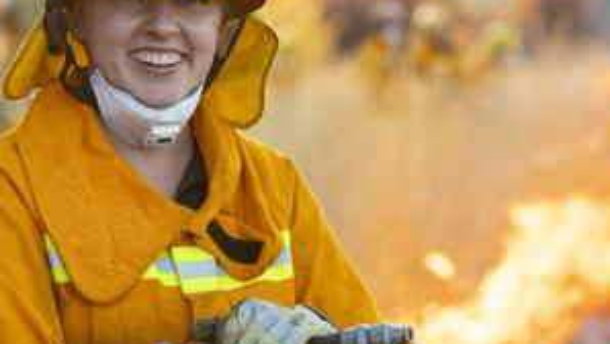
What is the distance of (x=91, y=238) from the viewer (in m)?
3.31

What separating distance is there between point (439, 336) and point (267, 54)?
4.19m

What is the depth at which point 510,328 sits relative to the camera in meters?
7.72

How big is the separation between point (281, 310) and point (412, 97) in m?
11.2

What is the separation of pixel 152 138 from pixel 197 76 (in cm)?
12

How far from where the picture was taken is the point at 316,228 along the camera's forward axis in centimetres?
360

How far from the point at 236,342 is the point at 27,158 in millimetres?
421

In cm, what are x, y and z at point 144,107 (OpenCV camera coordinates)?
(-23, -9, 339)

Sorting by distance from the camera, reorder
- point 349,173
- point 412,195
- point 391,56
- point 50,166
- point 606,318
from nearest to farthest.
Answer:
point 50,166, point 606,318, point 412,195, point 349,173, point 391,56

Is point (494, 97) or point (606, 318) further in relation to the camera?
point (494, 97)

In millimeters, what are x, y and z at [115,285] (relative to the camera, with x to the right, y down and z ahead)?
(-267, 160, 3314)

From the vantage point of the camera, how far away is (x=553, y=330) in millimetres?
7682

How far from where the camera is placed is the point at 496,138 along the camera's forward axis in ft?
39.6

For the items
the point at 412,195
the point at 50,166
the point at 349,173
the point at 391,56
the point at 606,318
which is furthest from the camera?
the point at 391,56

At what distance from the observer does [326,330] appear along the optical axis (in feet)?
10.7

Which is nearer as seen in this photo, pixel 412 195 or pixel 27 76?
pixel 27 76

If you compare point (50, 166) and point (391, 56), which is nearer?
point (50, 166)

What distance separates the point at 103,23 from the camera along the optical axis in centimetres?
343

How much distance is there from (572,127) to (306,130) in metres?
3.09

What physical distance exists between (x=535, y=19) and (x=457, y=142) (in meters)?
23.2

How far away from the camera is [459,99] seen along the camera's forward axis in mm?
13728

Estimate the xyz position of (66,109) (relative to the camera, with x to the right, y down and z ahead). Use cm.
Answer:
(-35, -9, 343)

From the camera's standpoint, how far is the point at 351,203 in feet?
35.6
